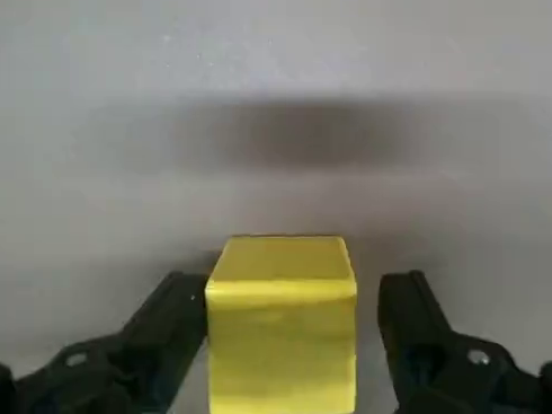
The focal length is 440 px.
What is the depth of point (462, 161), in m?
0.183
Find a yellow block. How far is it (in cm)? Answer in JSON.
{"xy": [281, 294], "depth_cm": 12.7}
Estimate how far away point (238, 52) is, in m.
0.173
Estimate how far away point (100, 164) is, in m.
0.174
